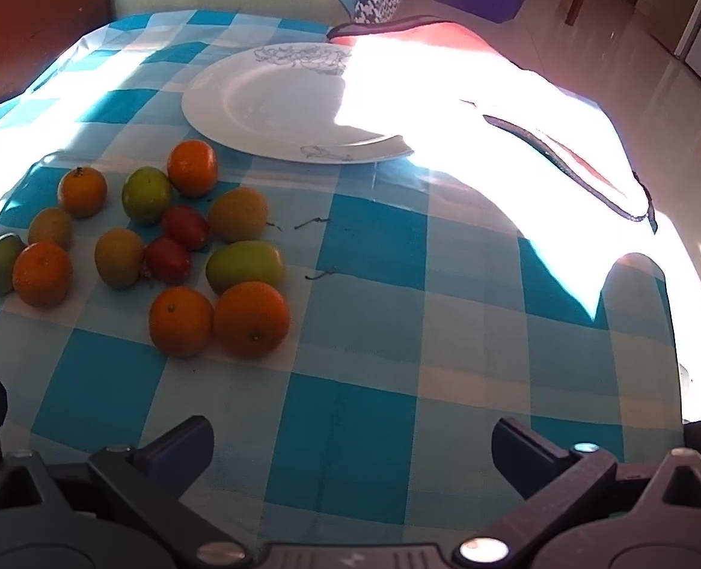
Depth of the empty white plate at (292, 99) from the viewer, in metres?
0.318 metres

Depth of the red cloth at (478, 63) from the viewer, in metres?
0.366 metres

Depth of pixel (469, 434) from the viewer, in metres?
0.182 metres

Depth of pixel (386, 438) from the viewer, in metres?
0.176 metres

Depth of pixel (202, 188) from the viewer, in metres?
0.237 metres

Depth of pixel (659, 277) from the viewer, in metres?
0.261 metres

